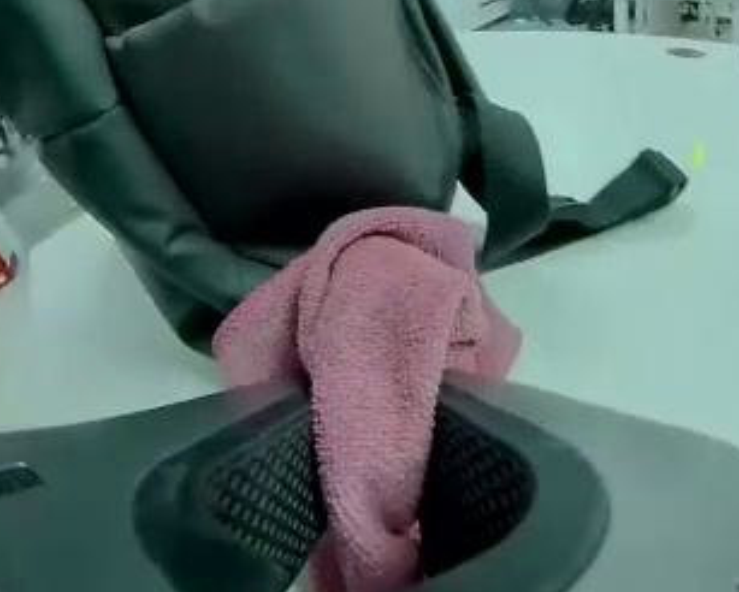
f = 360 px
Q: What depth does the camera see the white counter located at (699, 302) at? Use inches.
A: From the lens, the white counter located at (699, 302) is about 6.1 inches away.
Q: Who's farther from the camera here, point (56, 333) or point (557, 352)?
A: Of the two, point (56, 333) and point (557, 352), the farther is point (56, 333).
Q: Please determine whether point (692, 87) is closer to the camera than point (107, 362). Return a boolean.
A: False
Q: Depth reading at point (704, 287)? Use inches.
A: The camera is separated from point (704, 287) by 6.2 inches.
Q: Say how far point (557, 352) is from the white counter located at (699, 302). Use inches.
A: The segment joining point (557, 352) and the white counter located at (699, 302) has a length of 3.3 inches.
